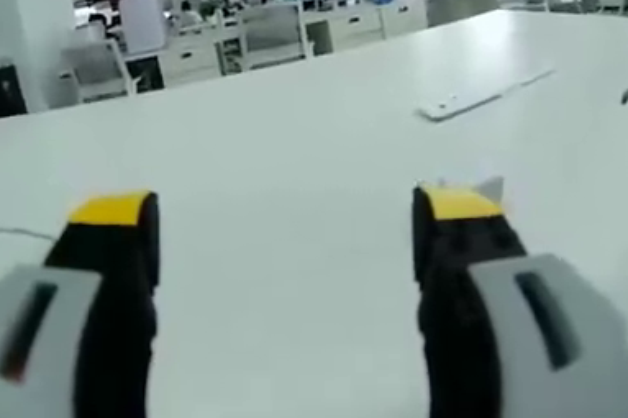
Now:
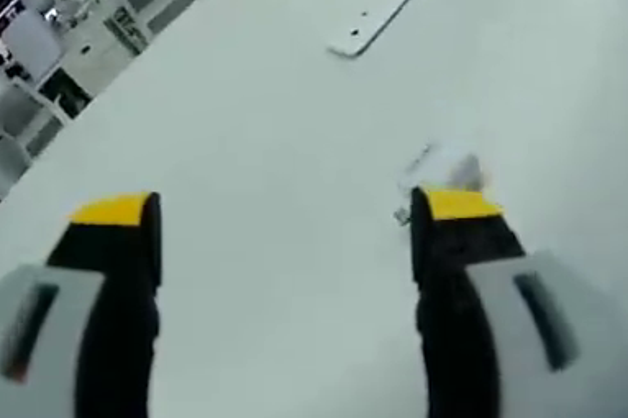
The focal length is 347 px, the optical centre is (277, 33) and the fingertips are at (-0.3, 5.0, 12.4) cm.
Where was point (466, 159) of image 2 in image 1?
[492, 179]
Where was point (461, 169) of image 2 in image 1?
[483, 185]
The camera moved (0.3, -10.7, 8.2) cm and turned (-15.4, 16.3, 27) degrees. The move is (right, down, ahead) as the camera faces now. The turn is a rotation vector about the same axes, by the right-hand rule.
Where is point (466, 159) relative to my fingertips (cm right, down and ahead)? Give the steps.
In image 1: (492, 179)
Lens distortion: too large to triangulate
Depth ≈ 18.6 cm
Right of the camera ≈ 12.0 cm
Down from the camera ≈ 8.1 cm
Offset = (right, down, depth) - fingertips = (12.0, 8.1, 18.6) - (-0.3, 5.0, 12.4) = (12.3, 3.1, 6.2) cm
Between the fingers? no
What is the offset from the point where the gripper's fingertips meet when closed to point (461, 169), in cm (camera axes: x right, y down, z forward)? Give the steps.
In image 1: (483, 185)
Lens distortion: too large to triangulate
Depth ≈ 18.6 cm
Right of the camera ≈ 11.8 cm
Down from the camera ≈ 8.7 cm
Offset = (right, down, depth) - fingertips = (11.8, 8.7, 18.6) - (-0.3, 5.0, 12.4) = (12.1, 3.7, 6.2) cm
Between the fingers? no
